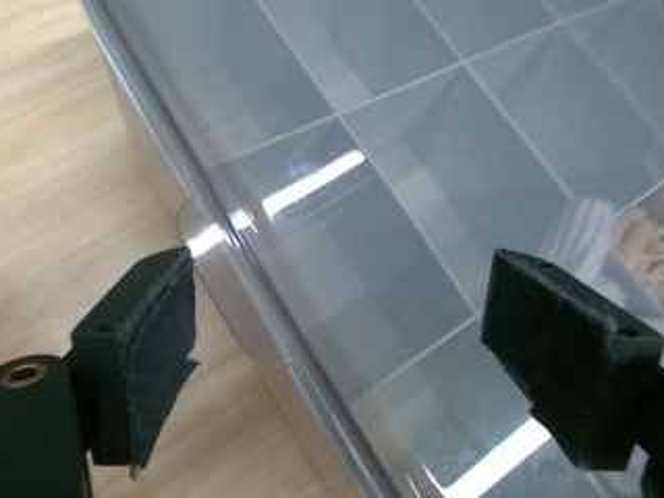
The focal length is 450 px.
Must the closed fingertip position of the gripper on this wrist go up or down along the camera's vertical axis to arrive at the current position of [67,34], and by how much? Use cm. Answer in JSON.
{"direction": "up", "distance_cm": 10.8}

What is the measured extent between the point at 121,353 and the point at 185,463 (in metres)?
0.111

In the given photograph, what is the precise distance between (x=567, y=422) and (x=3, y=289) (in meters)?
0.181

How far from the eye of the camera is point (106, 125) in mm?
190

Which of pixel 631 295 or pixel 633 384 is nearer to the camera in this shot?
pixel 633 384

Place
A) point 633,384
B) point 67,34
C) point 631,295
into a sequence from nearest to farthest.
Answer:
1. point 633,384
2. point 631,295
3. point 67,34

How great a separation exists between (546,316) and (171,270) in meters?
0.069

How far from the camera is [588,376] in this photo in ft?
0.238

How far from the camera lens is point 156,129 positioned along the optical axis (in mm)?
89

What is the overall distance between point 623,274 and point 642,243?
0.062ft

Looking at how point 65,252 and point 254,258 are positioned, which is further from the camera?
point 65,252

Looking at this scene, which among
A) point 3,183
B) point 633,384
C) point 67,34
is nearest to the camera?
point 633,384

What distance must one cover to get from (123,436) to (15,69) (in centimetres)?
19.5

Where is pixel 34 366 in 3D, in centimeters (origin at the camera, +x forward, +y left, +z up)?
(6.2, 4.3, -1.7)

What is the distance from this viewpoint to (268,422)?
0.166 m

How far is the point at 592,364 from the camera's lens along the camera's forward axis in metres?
0.071

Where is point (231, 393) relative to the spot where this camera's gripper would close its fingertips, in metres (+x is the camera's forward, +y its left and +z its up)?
(0.052, 0.039, -0.047)

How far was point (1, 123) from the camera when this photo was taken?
0.587ft

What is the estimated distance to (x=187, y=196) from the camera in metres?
0.087

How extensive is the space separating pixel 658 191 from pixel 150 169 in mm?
193

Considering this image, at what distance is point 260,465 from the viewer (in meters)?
0.160

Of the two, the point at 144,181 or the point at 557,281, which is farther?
the point at 144,181

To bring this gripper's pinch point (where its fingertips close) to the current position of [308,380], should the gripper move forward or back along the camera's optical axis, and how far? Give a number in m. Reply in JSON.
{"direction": "back", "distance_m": 0.035}

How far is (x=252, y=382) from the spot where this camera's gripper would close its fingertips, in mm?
77

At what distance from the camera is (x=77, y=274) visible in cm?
16.6

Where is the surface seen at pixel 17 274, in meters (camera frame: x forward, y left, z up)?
(0.161, 0.119, -0.010)

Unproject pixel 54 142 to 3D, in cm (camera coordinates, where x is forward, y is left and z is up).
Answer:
(18.2, 11.7, 4.5)
